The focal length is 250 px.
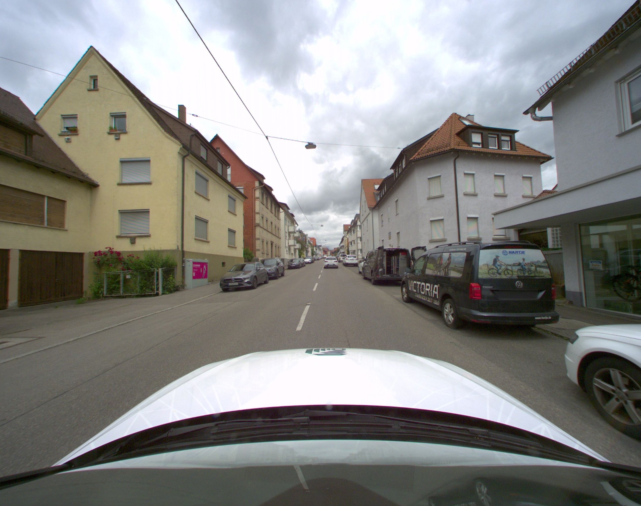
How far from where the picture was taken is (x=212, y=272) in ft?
57.5

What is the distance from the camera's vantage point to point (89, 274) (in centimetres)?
1361

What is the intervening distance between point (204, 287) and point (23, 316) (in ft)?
23.0

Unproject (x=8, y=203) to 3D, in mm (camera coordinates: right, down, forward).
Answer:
(-12966, -2027, 10406)

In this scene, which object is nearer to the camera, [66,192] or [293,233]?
[66,192]

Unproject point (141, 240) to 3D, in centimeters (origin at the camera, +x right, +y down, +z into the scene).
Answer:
(-980, -69, 1368)

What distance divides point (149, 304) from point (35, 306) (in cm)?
601

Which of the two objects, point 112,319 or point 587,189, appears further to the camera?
point 112,319

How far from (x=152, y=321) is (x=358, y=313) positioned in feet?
18.8

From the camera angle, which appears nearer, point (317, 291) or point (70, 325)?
point (70, 325)

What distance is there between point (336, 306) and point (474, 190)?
47.8 ft

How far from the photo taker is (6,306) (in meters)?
10.2

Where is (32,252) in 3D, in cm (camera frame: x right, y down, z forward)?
(-1287, -2, 1119)

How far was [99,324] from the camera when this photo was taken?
6766 millimetres

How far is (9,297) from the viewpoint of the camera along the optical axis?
10.3m

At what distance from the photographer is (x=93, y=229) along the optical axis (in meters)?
13.8

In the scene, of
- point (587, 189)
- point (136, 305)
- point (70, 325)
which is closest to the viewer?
point (587, 189)

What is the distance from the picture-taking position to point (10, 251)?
10389 millimetres

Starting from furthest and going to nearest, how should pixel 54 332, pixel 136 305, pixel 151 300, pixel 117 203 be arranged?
1. pixel 117 203
2. pixel 151 300
3. pixel 136 305
4. pixel 54 332

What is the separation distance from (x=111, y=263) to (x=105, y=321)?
26.7 ft

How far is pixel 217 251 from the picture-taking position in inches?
727

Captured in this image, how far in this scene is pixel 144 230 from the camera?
45.4 feet

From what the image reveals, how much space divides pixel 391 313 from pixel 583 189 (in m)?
4.89
